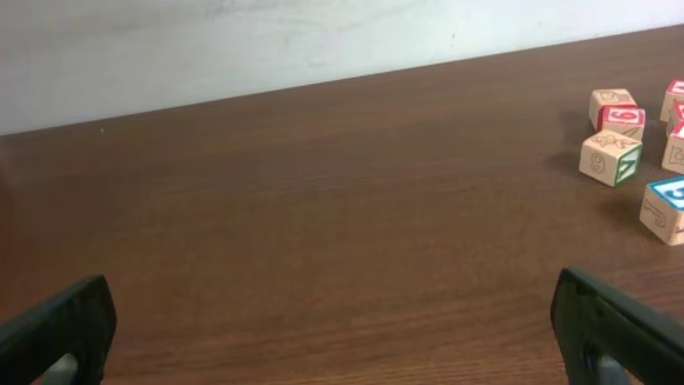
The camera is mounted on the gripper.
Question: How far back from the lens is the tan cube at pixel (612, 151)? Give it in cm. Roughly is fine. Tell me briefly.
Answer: Somewhere near 35 centimetres.

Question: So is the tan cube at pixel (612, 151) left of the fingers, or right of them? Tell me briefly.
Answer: I'm going with right.

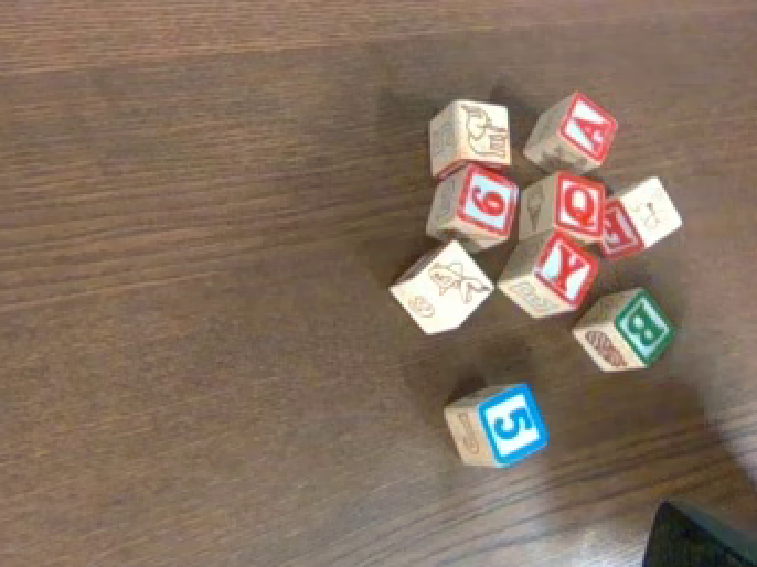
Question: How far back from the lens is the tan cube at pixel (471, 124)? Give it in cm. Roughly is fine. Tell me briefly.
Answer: Somewhere near 35 centimetres.

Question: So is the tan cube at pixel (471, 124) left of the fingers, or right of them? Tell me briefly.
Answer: I'm going with right.

